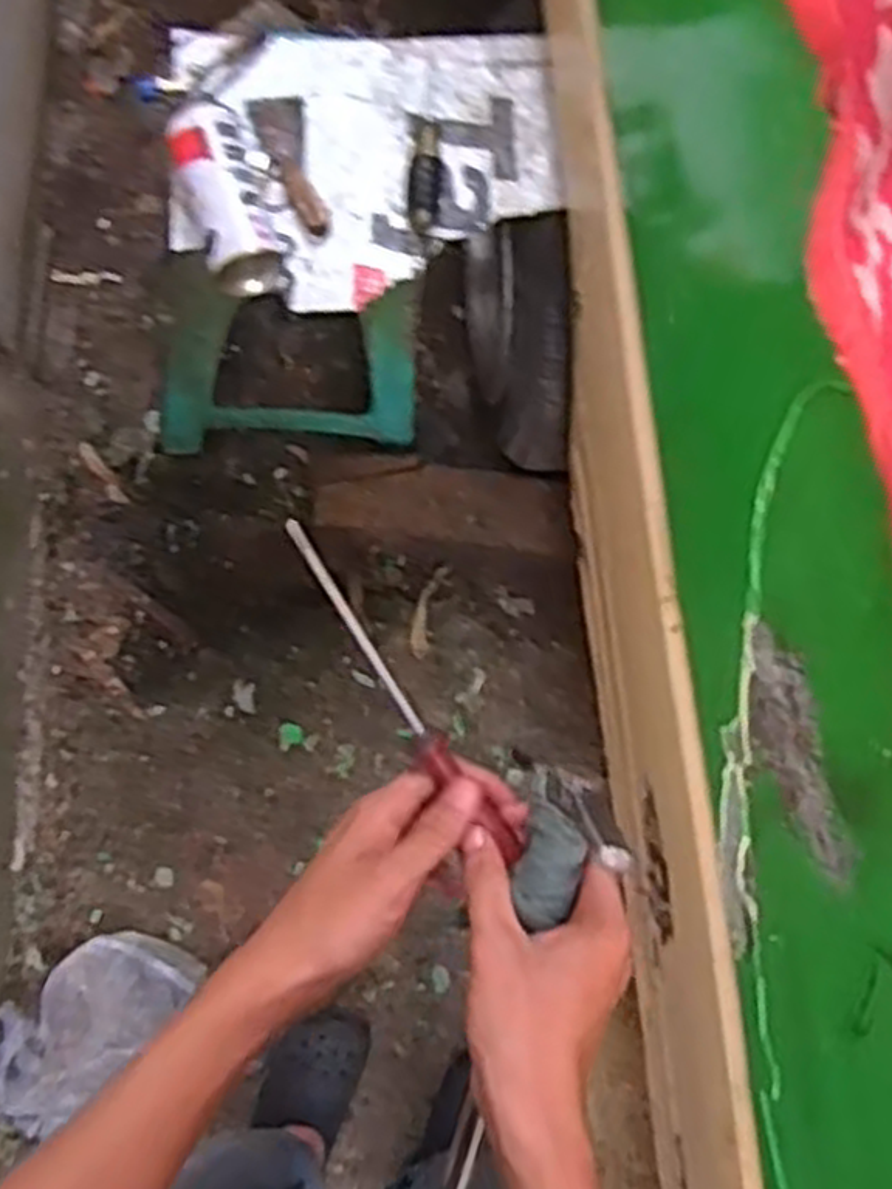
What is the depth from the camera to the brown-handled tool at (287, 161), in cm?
105.6
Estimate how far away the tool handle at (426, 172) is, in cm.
105.0
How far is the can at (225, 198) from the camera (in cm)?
99.6
